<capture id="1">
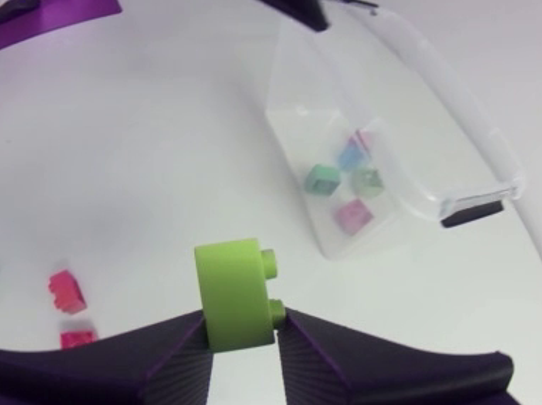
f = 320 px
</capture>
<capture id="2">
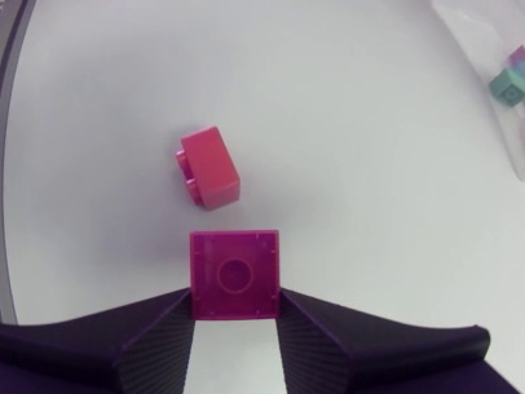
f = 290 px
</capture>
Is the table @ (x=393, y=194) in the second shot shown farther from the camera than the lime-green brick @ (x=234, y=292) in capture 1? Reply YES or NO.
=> YES.
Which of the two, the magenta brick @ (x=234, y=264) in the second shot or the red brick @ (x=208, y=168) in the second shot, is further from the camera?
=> red brick
